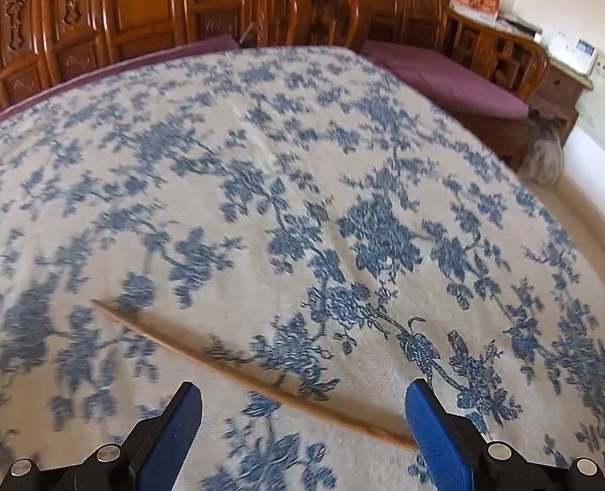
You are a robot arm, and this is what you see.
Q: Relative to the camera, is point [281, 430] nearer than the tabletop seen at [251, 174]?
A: Yes.
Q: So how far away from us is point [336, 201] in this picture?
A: About 22.9 cm.
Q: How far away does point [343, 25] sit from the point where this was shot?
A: About 67.2 cm.
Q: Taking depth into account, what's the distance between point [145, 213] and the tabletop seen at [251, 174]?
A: About 8.2 cm.
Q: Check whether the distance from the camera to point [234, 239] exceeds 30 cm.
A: No.
